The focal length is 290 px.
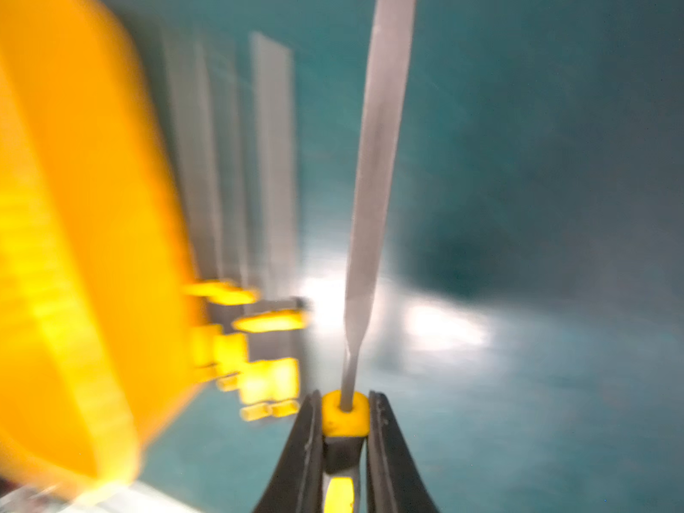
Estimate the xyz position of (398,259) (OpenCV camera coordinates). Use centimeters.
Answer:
(2.6, 0.1, 13.4)

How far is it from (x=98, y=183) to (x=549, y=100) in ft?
0.582

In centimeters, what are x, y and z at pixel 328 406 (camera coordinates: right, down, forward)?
(-0.4, 3.7, 7.5)

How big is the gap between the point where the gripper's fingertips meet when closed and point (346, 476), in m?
0.026

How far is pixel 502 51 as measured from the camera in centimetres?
10.5

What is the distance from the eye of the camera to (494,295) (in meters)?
0.125

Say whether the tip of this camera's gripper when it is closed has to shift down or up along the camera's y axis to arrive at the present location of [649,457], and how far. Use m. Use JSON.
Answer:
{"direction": "down", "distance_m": 0.026}

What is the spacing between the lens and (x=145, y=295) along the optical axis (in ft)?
0.439

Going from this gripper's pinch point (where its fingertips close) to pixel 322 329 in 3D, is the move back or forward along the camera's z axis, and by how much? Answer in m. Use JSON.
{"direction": "forward", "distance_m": 0.059}

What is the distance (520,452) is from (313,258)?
0.129 m

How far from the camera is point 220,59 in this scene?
135mm

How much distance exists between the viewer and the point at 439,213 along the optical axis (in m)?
0.124

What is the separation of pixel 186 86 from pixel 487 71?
139 millimetres

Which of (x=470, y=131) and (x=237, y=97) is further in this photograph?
(x=237, y=97)

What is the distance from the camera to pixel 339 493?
70mm

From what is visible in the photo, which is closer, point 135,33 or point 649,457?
point 649,457

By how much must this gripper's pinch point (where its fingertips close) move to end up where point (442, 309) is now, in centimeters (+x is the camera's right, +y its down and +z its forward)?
(4.9, -2.8, 3.7)

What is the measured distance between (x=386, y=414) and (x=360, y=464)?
0.016 metres

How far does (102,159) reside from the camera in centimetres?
11.8

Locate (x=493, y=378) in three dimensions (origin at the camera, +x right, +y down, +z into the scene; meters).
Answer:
(0.068, 0.051, 0.133)

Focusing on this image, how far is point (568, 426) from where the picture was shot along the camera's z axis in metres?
0.128

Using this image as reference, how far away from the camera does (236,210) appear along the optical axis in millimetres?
151

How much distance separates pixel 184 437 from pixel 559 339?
0.250 meters

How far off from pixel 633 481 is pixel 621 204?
0.109 metres

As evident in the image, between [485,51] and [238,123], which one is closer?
[485,51]
